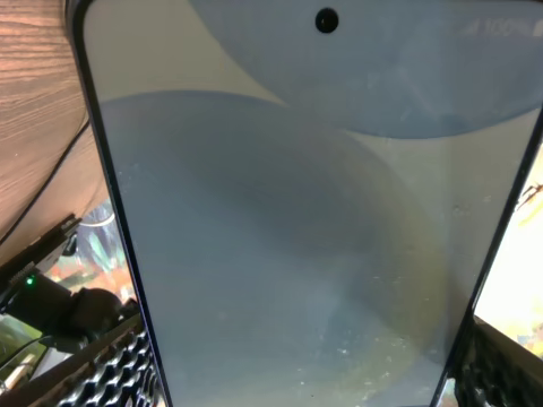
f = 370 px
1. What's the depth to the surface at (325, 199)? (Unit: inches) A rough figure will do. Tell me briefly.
Depth: 3 in.
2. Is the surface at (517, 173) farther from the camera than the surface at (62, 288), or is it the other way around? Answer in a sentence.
The more distant is the surface at (62, 288).
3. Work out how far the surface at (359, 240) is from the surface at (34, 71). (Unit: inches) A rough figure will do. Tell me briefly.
Best guess: 13 in.
